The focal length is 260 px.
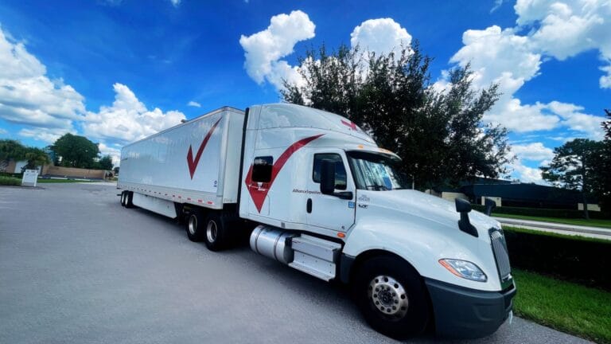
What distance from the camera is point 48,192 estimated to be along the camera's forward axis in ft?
67.4

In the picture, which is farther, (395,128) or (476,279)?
(395,128)

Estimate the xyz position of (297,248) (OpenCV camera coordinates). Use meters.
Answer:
(-0.15, 1.40, 4.69)

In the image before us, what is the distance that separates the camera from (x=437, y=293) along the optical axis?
2906 millimetres

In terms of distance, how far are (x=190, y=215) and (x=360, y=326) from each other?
6041 mm

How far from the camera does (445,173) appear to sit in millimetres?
9172

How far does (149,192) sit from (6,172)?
164ft

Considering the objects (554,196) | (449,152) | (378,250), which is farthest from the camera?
(554,196)

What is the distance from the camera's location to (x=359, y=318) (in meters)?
3.74

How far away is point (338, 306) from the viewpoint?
4102 mm

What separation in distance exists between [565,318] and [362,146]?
406 centimetres

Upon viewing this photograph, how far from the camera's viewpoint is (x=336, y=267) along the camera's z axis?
13.3 feet

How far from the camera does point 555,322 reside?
377cm

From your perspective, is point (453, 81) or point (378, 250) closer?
point (378, 250)

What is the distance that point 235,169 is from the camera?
6562mm

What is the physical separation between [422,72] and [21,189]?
3100cm

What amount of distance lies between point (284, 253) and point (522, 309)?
4.04m

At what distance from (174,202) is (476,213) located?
9.17m

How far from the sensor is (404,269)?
318 centimetres

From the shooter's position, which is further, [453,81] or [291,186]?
[453,81]

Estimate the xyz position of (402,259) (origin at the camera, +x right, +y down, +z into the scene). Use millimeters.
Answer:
(1236, 1124, 3266)

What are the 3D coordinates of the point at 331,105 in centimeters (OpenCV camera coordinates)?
(108, -277, 1066)

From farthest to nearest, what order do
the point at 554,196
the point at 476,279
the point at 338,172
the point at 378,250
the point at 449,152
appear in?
the point at 554,196 > the point at 449,152 > the point at 338,172 > the point at 378,250 > the point at 476,279
